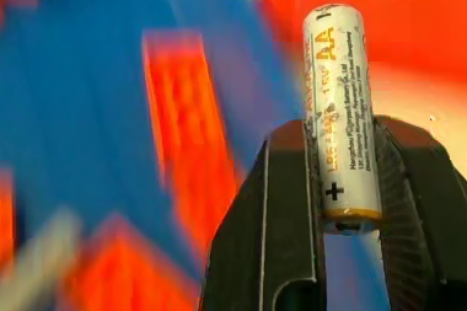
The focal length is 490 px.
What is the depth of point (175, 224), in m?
0.207
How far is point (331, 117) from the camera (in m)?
0.092
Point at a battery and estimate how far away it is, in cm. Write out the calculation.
Position in the image: (339, 116)
Endpoints: (304, 122), (373, 116)
Size in pixels = sqrt((373 - 304)**2 + (122 - 116)**2) = 69 px
True size ~ 1.3 cm
Depth = focal length * true size / size in pixels = 490 * 1.3 / 69 = 9.2 cm
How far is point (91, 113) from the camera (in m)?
0.230
